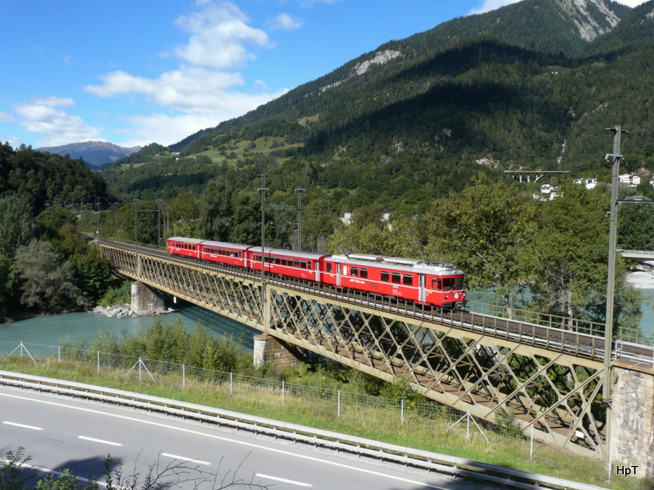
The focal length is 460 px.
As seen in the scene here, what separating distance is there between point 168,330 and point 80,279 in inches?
1340

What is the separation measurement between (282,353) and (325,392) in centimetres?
1215

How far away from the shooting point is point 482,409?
65.9ft

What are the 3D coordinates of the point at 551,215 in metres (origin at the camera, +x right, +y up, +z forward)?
(16.07, 2.13, 33.16)

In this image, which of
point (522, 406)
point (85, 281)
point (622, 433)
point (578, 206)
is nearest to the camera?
point (622, 433)

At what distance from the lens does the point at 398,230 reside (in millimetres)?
47250

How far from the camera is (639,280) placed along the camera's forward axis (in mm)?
67438

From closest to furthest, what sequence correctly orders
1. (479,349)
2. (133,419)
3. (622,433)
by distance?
1. (622,433)
2. (133,419)
3. (479,349)

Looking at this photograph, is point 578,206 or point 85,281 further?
point 85,281

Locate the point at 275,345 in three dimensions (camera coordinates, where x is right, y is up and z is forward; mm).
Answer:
(-3739, -7359, 33750)

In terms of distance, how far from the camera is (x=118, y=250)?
6362 centimetres

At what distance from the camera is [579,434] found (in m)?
16.8

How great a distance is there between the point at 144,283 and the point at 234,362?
29.9m

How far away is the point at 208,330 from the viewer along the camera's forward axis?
3306cm

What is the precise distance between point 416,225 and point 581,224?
24.7 m

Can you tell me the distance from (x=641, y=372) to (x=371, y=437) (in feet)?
28.7

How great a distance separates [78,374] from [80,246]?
46.1 meters

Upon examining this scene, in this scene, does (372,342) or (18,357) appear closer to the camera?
(18,357)

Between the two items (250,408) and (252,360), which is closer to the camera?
(250,408)

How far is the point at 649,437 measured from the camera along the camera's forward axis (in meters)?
14.1

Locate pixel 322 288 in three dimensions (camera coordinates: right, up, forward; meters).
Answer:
(-0.33, -2.94, 31.28)

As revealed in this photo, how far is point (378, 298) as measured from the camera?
28.9 metres

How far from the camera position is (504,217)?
31500 mm
